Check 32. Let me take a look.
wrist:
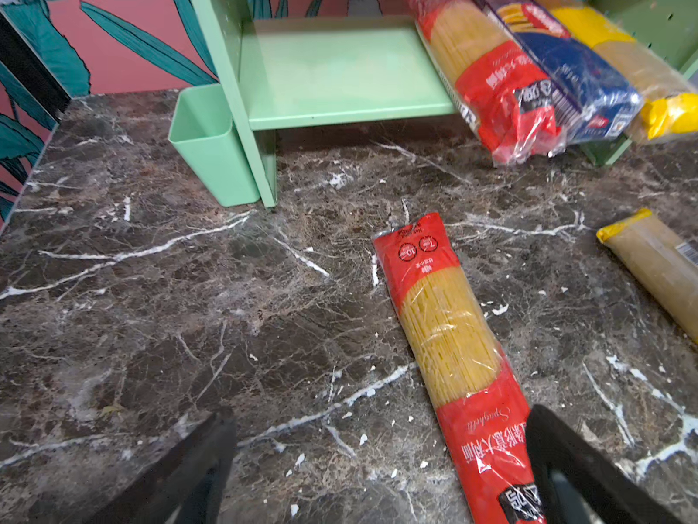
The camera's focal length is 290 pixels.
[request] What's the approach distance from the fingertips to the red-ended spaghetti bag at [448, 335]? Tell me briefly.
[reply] I'd say 6.0 inches.
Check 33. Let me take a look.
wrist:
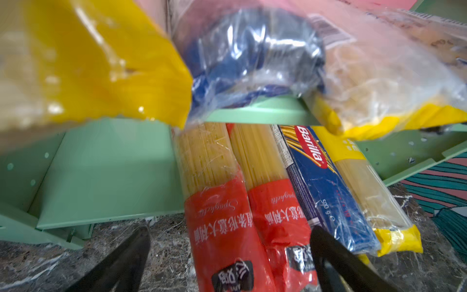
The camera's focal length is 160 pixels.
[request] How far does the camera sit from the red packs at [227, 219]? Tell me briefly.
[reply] Roughly 6.1 inches from the viewpoint.
